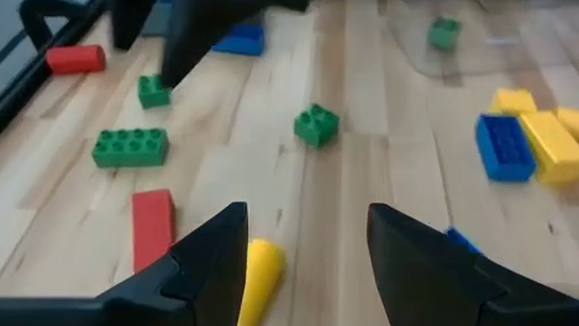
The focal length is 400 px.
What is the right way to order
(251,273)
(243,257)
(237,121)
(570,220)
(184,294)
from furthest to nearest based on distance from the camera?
1. (237,121)
2. (570,220)
3. (251,273)
4. (243,257)
5. (184,294)

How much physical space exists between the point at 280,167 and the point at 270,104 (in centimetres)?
9.0

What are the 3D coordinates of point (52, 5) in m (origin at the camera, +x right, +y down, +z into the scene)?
(-0.329, -0.218, 0.532)

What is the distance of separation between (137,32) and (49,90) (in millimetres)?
253

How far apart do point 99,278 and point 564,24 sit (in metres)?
0.603

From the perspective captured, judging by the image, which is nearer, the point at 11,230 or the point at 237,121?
the point at 11,230

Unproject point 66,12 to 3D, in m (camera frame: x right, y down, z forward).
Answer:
(-0.311, -0.209, 0.536)

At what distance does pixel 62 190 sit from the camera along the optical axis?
0.358m

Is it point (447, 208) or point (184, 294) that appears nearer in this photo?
point (184, 294)

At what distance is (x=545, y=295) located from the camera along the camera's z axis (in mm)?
63

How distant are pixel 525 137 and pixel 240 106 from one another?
0.273 meters

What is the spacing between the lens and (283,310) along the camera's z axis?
11.16 inches

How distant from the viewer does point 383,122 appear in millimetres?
407

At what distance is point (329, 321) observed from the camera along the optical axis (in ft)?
0.911

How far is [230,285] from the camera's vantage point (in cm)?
8.2

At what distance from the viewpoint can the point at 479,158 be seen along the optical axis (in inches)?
14.65

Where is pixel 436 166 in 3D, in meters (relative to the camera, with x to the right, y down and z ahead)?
(0.133, 0.003, 0.368)

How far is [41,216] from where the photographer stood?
0.340 m

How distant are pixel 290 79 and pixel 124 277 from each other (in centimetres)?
27.3

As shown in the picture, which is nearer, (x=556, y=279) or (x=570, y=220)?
(x=556, y=279)

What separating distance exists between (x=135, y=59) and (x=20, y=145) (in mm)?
169

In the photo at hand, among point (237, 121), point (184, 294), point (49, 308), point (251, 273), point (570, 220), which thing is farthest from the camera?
point (237, 121)

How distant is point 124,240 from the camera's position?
0.323 metres
